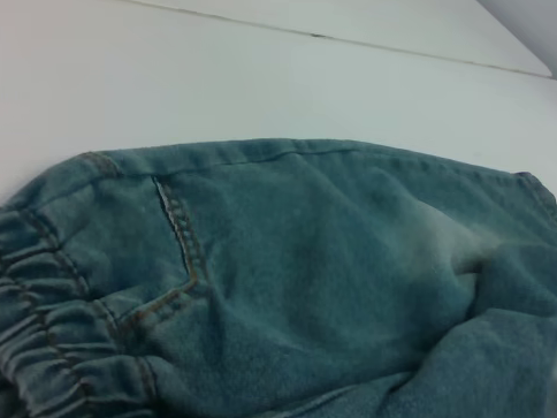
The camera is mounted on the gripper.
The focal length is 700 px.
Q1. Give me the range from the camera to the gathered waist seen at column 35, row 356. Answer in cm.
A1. 21.9 centimetres from the camera.

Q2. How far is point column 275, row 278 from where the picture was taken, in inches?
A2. Close to 12.8 inches.

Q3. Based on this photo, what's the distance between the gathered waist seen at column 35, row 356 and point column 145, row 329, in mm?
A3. roughly 42 millimetres

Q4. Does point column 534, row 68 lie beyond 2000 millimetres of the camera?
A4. no

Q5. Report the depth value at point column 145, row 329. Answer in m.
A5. Somewhere near 0.249 metres.

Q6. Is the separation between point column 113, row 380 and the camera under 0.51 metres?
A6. yes

